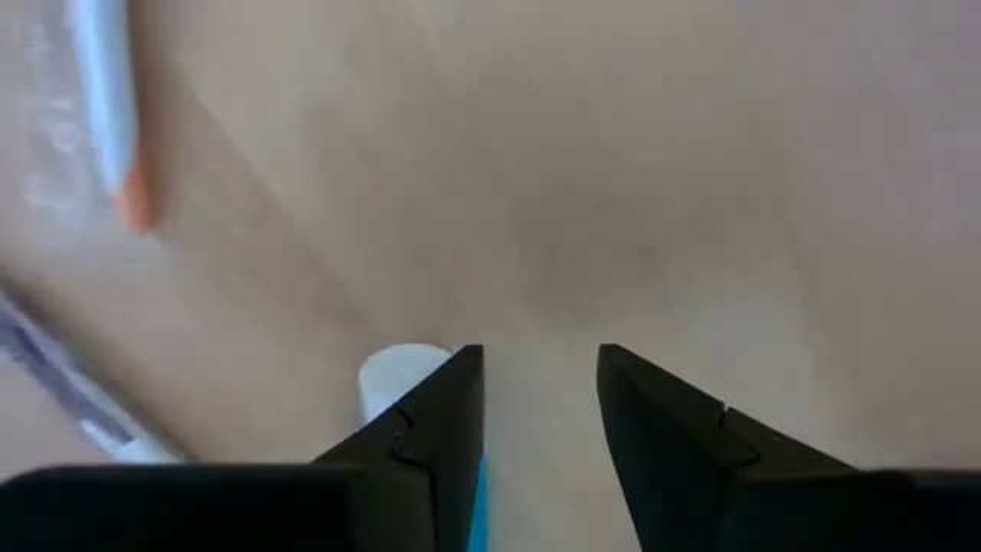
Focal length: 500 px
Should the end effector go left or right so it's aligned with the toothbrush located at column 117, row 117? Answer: left
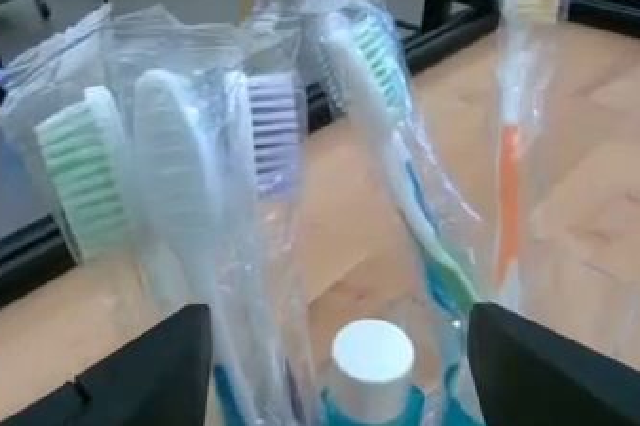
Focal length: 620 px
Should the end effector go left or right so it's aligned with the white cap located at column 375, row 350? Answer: right
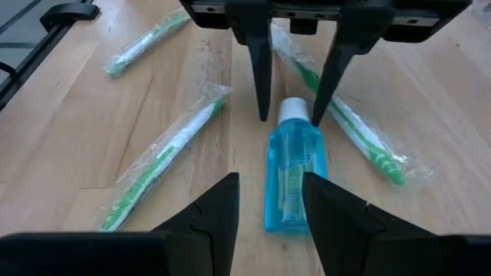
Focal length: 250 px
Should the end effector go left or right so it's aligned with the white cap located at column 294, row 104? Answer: right
